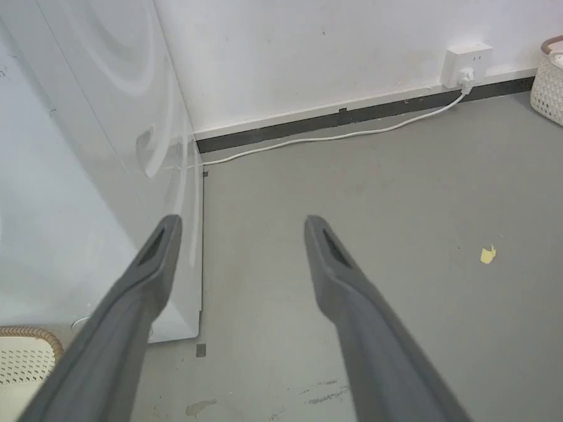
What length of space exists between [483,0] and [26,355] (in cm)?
110.8

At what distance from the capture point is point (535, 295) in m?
0.545

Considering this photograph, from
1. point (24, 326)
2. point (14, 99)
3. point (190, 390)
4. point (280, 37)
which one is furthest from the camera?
point (280, 37)

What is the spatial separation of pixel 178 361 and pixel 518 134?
92.5 centimetres

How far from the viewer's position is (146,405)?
439 millimetres

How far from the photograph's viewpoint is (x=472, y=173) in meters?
0.746

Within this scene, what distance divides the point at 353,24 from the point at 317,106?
18.2 cm

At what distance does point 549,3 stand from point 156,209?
0.997 meters

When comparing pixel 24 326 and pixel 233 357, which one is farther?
pixel 233 357

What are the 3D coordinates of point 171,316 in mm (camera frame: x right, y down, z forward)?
(-158, 151, 418)

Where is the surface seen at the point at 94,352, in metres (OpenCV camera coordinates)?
(-0.041, 0.031, 0.060)

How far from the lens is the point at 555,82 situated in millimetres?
830

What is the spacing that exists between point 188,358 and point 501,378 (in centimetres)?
46.8

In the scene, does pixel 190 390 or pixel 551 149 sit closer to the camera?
pixel 190 390

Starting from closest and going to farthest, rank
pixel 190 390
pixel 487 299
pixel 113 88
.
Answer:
pixel 113 88
pixel 190 390
pixel 487 299

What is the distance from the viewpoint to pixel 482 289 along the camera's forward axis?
0.558 meters

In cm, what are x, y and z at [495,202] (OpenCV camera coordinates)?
(42.8, -1.5, 68.6)

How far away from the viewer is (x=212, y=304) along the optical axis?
0.561 meters

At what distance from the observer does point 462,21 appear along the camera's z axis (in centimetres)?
75.8

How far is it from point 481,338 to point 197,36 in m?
0.763

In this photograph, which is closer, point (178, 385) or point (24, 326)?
point (24, 326)

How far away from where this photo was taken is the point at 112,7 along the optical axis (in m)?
0.377

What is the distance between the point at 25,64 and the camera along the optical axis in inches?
7.30
